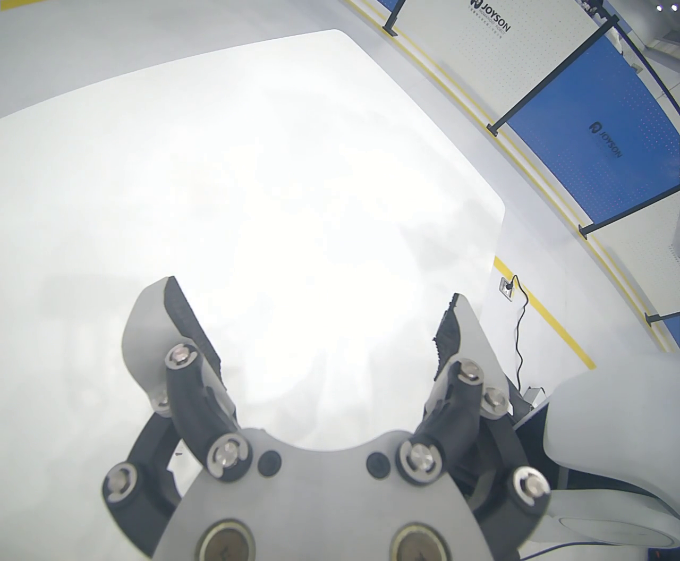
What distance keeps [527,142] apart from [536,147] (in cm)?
9.4

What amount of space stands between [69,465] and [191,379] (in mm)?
197

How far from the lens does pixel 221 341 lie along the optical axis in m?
0.234

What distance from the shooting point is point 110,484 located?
0.060m

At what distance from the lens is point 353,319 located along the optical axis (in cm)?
31.0

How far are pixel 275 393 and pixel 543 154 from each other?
131.96 inches

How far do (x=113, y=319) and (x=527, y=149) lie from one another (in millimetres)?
3382

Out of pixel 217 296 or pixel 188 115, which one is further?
pixel 188 115

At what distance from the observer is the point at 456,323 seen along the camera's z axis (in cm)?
10.0

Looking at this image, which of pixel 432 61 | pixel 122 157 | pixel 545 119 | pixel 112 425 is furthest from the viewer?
pixel 432 61

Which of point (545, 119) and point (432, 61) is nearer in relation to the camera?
point (545, 119)

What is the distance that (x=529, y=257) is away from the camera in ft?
6.072

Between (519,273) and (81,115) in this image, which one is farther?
(519,273)

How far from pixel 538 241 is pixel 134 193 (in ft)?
8.668

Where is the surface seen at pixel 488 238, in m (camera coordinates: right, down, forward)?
(0.348, -0.100, 0.531)

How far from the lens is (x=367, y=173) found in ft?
1.381

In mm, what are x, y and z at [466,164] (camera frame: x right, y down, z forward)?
(346, -296, 609)

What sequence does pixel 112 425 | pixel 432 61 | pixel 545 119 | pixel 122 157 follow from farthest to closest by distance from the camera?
pixel 432 61 → pixel 545 119 → pixel 122 157 → pixel 112 425

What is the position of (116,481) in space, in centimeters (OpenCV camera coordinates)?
(-5.5, 5.2, 6.1)

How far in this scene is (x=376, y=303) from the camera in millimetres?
335

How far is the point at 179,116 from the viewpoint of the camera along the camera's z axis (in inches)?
11.54

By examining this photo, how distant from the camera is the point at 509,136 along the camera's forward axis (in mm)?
2426

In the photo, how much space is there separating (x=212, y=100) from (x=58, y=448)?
0.397 metres
